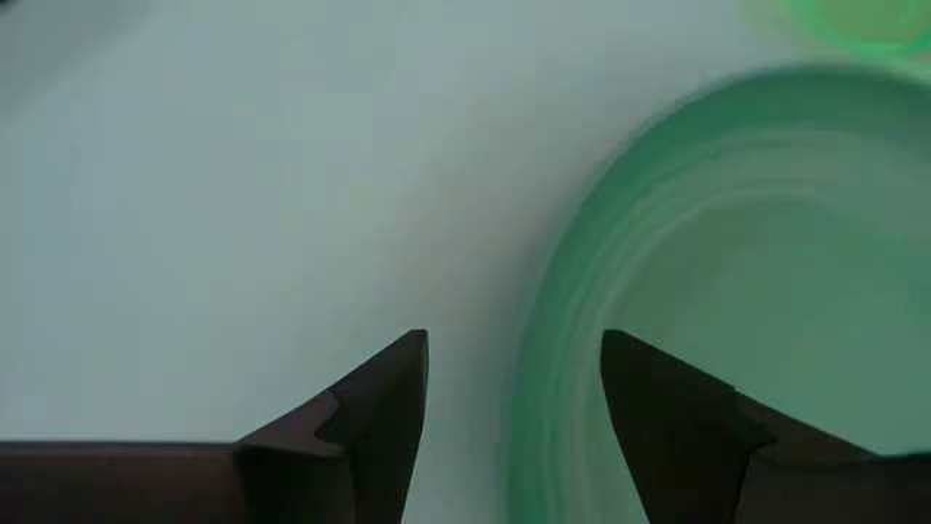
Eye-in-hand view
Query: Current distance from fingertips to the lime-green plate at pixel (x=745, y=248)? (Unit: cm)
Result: 12.0 centimetres
